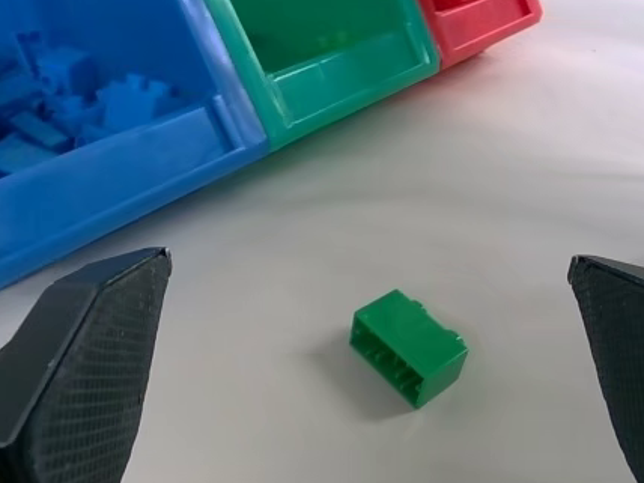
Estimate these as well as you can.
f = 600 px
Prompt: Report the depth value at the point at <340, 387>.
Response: 0.180 meters

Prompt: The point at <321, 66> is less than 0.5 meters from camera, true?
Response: yes

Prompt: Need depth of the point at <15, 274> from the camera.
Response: 0.175 meters

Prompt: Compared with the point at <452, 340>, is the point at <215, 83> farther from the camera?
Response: yes

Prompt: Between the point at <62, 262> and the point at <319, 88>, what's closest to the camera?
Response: the point at <62, 262>

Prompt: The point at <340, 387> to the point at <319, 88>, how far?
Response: 0.134 meters

